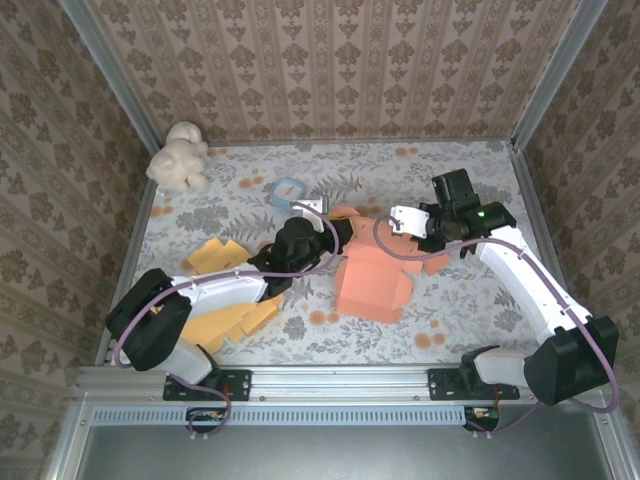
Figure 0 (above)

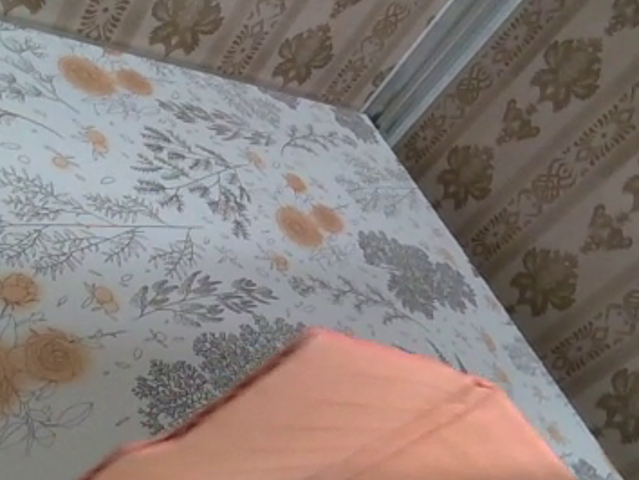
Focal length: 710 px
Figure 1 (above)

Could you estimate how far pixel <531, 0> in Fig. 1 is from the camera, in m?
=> 0.722 m
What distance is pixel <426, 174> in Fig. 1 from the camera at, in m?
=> 0.795 m
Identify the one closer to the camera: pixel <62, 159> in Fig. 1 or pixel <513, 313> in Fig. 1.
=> pixel <62, 159> in Fig. 1
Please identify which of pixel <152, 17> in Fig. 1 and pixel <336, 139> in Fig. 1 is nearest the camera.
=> pixel <152, 17> in Fig. 1
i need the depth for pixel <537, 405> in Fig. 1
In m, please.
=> 0.560 m
